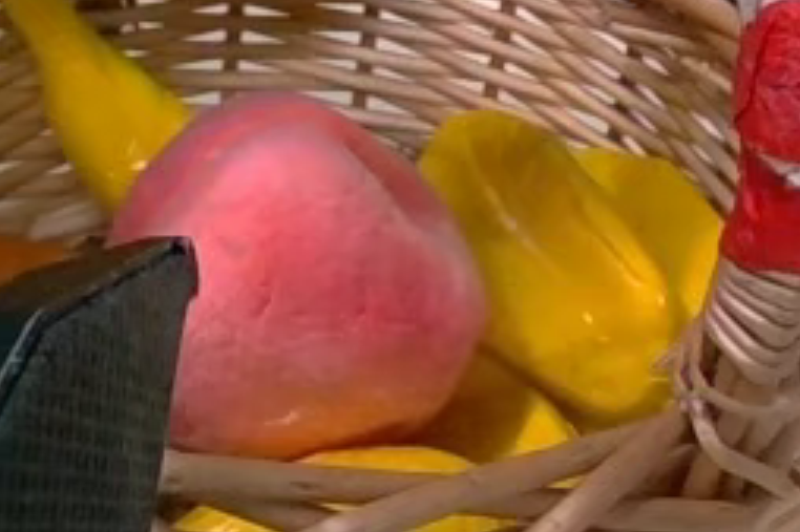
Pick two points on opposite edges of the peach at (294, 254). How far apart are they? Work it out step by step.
Physical span ~ 6.4 cm
Edges: (246, 96), (352, 442)
Span in the image = sqrt((352 - 246)**2 + (442 - 96)**2) = 362 px
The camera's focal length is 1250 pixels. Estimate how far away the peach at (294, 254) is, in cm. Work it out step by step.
Depth = focal length * physical span / span in the image = 1250 * 6.4 / 362 = 22.1 cm
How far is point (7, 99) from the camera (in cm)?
26.5
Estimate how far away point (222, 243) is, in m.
0.203
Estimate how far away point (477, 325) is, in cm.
22.8
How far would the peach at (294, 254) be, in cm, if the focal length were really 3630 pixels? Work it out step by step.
Depth = focal length * physical span / span in the image = 3630 * 6.4 / 362 = 64.2 cm
